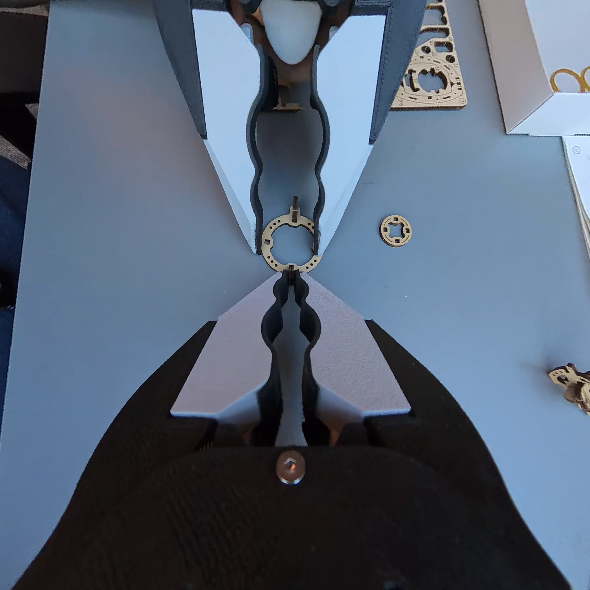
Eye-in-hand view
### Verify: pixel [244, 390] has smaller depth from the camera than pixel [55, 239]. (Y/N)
Y

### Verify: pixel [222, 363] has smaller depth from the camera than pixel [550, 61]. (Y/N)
Y

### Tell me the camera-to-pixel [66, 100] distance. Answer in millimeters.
162 millimeters

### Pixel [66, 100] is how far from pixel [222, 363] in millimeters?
214 millimeters

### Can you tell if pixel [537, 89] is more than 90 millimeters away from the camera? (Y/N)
Y

